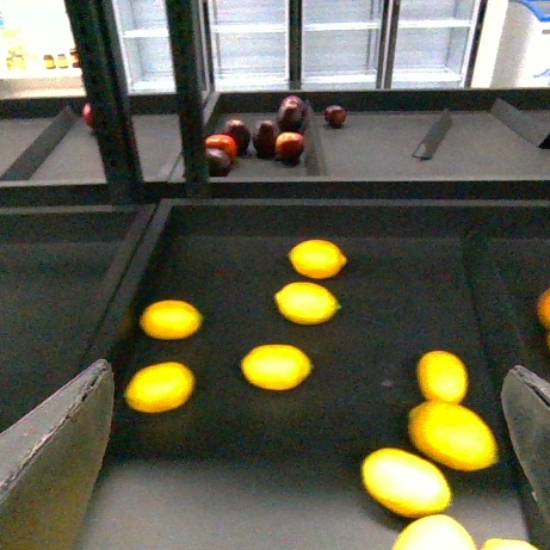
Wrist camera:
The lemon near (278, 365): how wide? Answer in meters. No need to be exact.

0.06 meters

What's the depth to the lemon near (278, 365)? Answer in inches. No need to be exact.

The depth is 24 inches.

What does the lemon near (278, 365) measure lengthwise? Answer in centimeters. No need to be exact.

Around 9 centimeters long.

